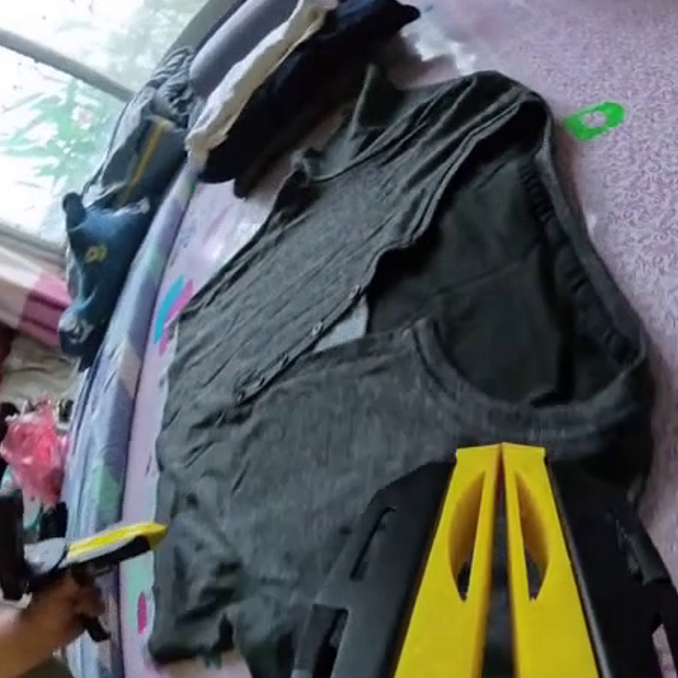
how far apart the spot at (577, 337) and the spot at (554, 194)
In centimetres, please. Answer: The distance is about 9.0cm.
Please tell me the depth of the spot at (577, 337) as seen from the camera. In centimetres, please. Answer: Depth: 18.4cm.
From this vantage point, how far off is the spot at (329, 287), in centimetres? Answer: The depth is 36.8cm.
what depth is the spot at (527, 254) at
In centimetres, please. Answer: I'd estimate 22.6cm.
Which one is less deep in the scene, the spot at (485, 243) or the spot at (172, 576)? Answer: The closer one is the spot at (485, 243).
From the camera's point of view, is the spot at (493, 171) or the spot at (554, 194) farther away? Answer: The spot at (493, 171) lies farther out.
So how far is the spot at (527, 254) from the spot at (329, 287), in centimetres? Answer: roughly 18.0cm
